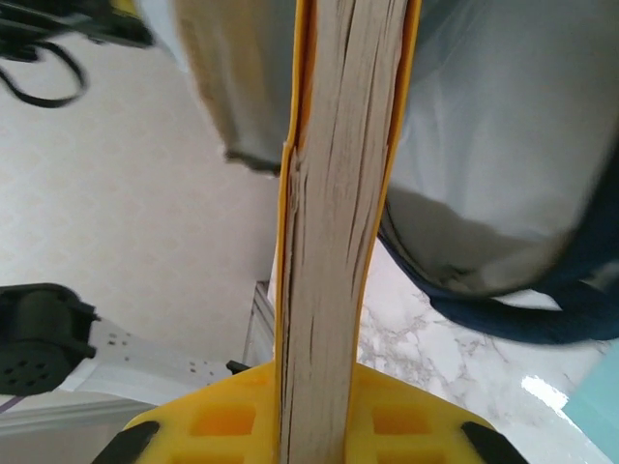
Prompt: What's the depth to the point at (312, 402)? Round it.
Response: Approximately 6 centimeters.

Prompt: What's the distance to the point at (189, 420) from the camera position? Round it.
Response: Roughly 7 centimeters from the viewpoint.

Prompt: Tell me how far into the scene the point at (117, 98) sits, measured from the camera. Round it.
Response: It's 61 centimeters away.

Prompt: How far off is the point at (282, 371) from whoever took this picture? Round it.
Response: Estimated at 6 centimeters.

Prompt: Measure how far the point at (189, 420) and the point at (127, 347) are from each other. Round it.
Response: Around 39 centimeters.

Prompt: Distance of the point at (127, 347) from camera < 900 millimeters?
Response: Yes.

